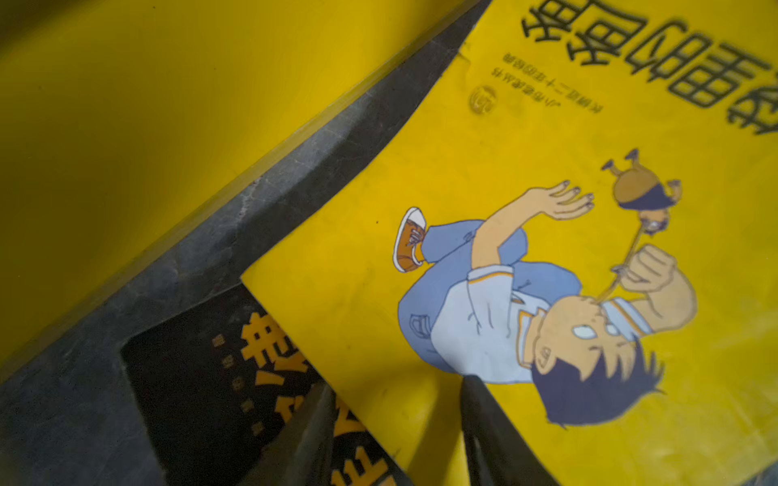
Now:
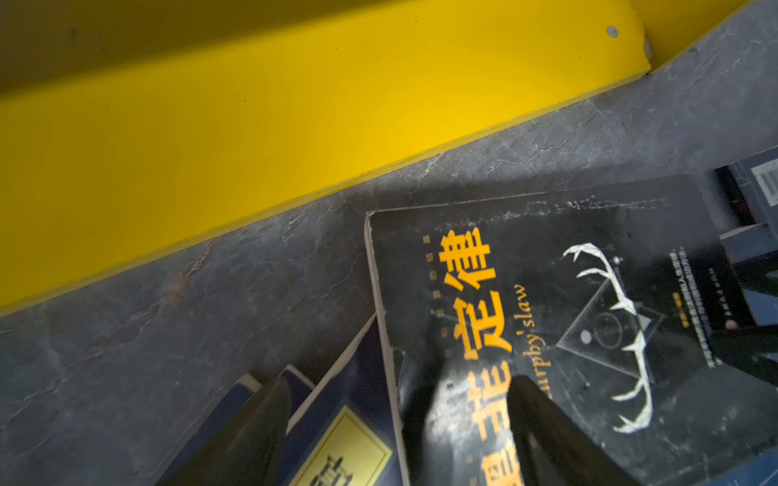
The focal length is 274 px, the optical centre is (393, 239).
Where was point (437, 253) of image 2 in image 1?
[238, 351]
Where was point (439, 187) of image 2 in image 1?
[266, 227]
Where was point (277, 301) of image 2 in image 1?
[80, 468]
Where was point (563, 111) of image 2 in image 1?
[404, 66]
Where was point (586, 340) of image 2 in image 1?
moved
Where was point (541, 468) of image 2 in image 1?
on the gripper
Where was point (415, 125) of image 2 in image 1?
[197, 161]
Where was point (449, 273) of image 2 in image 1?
[260, 370]
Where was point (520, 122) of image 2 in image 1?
[350, 102]
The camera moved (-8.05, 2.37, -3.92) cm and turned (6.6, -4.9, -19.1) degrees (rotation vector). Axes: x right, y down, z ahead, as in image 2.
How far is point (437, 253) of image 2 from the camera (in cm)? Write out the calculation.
In image 1: (238, 351)
Lens distortion: small
With the camera's turn undone = (238, 351) rotated by (-6.6, 4.9, 19.1) degrees = (229, 328)
Parallax in x = 229 - 437 = -208 px
Pixels from centre = 229 - 393 = -164 px
Depth = (focal length * move right - pixels from centre * move ahead) / parallax = (274 * (-8.05) - (-164) * (-3.92)) / (-208) = (-2205.7 - 642.88) / (-208) = -2848.58 / (-208) = 13.7 cm
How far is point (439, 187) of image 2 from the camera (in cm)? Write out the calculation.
In image 1: (266, 227)
Lens distortion: small
With the camera's turn undone = (266, 227) rotated by (-6.6, 4.9, 19.1) degrees = (299, 222)
Parallax in x = 299 - 439 = -140 px
Pixels from centre = 299 - 393 = -94 px
Depth = (focal length * move right - pixels from centre * move ahead) / parallax = (274 * (-8.05) - (-94) * (-3.92)) / (-140) = (-2205.7 - 368.48) / (-140) = -2574.18 / (-140) = 18.4 cm
